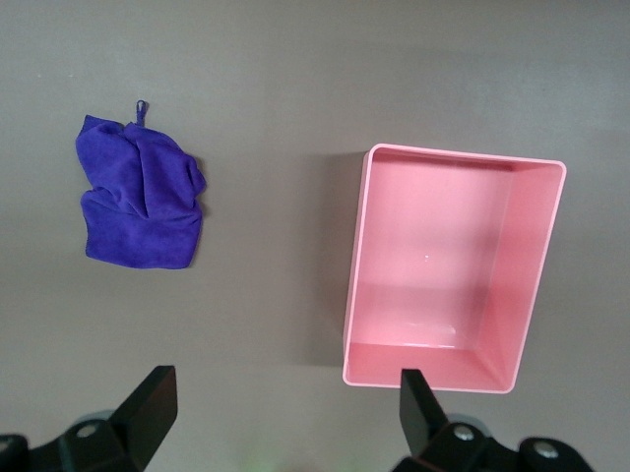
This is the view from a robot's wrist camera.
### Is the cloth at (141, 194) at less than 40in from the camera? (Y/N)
Y

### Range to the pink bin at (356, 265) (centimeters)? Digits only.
49.2

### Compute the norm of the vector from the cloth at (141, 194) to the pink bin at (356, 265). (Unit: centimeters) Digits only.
30.0

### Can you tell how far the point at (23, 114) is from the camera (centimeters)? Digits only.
51.8

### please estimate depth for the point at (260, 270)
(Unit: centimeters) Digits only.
58.4

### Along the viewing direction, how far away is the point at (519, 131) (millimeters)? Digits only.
541

